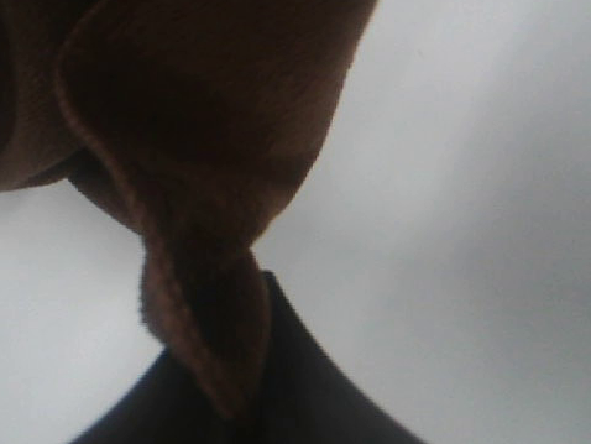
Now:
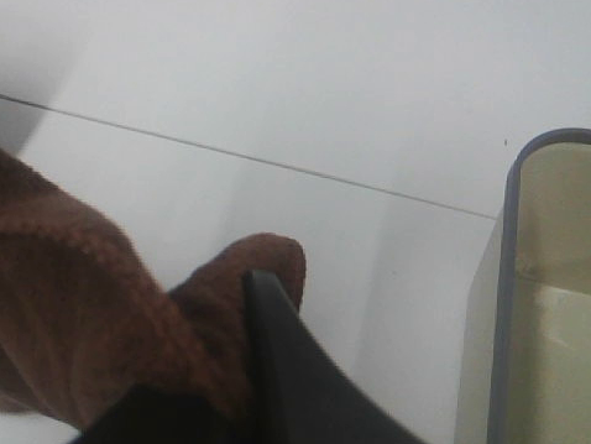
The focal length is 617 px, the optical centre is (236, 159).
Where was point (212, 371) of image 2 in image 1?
on the gripper
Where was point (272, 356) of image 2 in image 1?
on the gripper
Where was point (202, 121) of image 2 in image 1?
out of view
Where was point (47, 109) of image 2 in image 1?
out of view
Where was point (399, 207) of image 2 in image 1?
out of view
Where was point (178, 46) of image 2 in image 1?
out of view
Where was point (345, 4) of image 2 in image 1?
out of view
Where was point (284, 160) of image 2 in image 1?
out of view
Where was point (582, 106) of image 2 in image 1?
out of view
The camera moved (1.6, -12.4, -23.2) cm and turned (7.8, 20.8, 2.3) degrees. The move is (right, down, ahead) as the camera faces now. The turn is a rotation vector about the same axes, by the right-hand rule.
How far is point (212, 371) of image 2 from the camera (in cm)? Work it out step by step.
Match in image 1: it moves with the camera, so can't triangulate
Depth by eye ≈ 8.2 cm
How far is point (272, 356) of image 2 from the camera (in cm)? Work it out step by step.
Match in image 1: it moves with the camera, so can't triangulate
Depth by eye ≈ 8.6 cm
